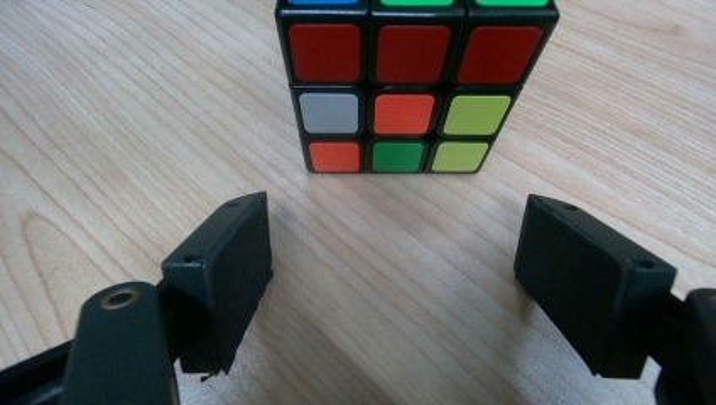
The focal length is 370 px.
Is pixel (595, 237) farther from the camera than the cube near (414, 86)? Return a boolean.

False

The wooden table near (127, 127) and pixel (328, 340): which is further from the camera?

wooden table near (127, 127)

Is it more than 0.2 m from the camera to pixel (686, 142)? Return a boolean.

False

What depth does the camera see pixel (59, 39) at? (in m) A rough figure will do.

0.15

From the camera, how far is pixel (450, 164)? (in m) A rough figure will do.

0.11

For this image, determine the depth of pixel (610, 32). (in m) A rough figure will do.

0.15

